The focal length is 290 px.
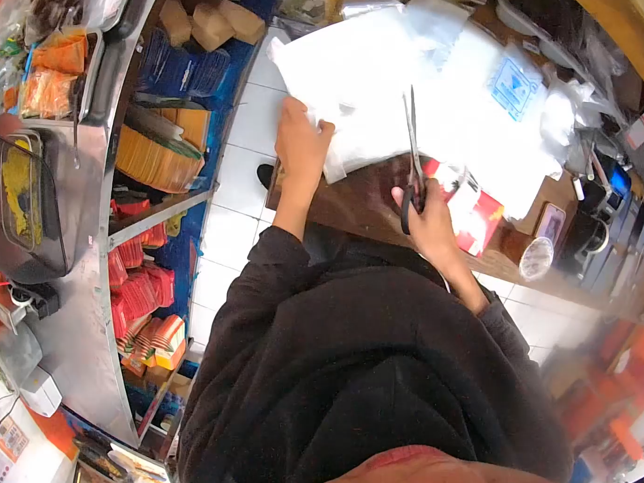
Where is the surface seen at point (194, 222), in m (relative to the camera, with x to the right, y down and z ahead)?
(-0.589, -0.086, 1.241)

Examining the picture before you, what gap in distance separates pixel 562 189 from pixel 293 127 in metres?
0.622

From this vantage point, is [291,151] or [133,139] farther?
[133,139]

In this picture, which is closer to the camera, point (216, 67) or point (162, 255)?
point (216, 67)

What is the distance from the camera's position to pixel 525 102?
0.407m

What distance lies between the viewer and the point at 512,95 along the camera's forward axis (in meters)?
0.404

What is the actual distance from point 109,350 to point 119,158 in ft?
2.436

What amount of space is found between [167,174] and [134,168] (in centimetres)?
14.9

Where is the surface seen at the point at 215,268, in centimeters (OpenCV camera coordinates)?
(-55.5, 14.1, 142.7)

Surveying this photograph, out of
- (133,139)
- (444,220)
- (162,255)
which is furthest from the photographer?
(162,255)

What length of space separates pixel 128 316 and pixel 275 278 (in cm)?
103.1

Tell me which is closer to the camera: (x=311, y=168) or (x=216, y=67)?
(x=311, y=168)

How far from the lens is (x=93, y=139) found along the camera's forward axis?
1.416 feet

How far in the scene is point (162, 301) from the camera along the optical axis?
1.273m

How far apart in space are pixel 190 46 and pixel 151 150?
0.431 meters

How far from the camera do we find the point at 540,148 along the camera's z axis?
17.09 inches

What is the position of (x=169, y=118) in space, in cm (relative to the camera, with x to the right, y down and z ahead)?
(-62.3, -49.5, 97.7)

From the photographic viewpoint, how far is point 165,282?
4.161 feet

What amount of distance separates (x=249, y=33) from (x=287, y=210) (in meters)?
0.907

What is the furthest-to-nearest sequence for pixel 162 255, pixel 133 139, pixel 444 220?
pixel 162 255 → pixel 133 139 → pixel 444 220

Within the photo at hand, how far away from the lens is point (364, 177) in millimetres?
500

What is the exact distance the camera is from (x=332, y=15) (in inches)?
15.09

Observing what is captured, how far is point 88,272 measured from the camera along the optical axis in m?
0.532
